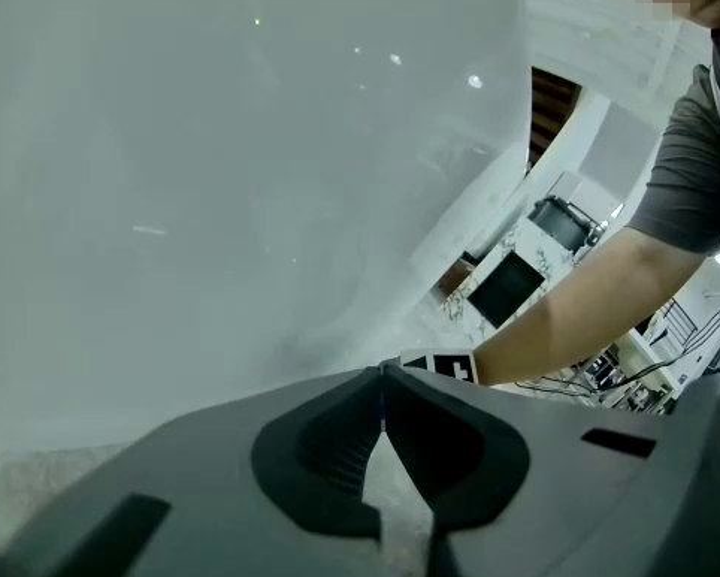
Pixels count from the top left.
Camera-to-point at 540,106 range, in metres? Answer: 1.82
The point at 542,278 — depth, in metres? Answer: 1.12
Determine whether the point at 444,286 is positioned at a distance of less than 3 meters from the camera. (Y/N) Answer: Y
Which one is deeper in the image, the point at 272,94 or the point at 551,274? Answer: point at 551,274
Guess how far the point at 468,271 is from the lens. In metres, please. Answer: 1.78
How far into the scene is the point at 454,329, counting from the camera, in metres? Answer: 1.41
